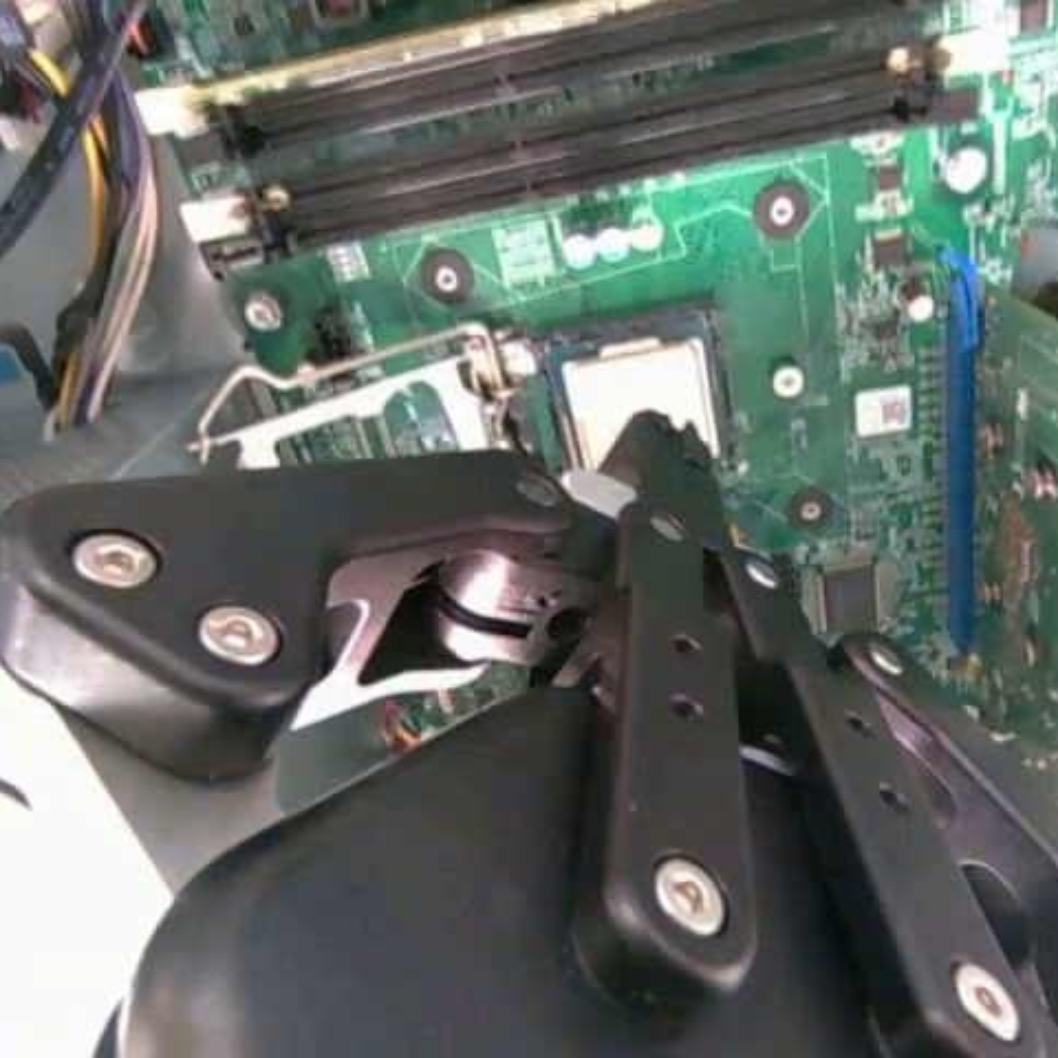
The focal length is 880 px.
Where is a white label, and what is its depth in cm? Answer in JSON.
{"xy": [884, 408], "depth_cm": 21.2}
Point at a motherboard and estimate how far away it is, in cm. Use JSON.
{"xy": [488, 221], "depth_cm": 19.2}
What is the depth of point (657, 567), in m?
0.107
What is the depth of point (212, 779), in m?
0.071
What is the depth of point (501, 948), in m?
0.061
